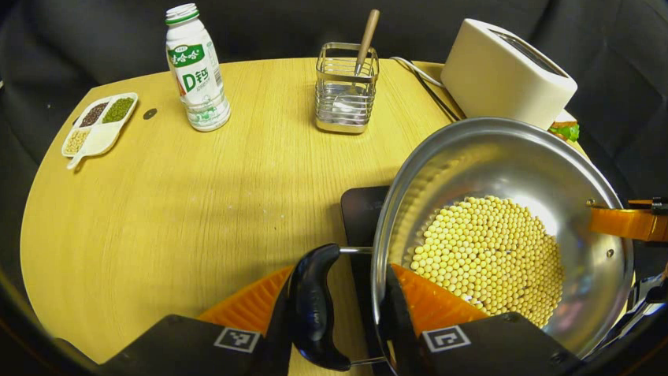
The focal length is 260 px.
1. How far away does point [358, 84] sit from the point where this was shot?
It's roughly 28.4 cm from the lens.
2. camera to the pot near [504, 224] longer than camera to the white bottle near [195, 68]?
No
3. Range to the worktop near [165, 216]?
Depth: 25.4 cm.
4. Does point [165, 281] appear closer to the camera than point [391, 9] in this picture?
Yes
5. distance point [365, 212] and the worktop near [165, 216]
It's about 23.2 cm.
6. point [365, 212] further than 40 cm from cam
No
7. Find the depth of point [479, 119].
I'd estimate 17.8 cm.
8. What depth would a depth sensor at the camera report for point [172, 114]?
Point [172, 114] sits about 35.0 cm away.
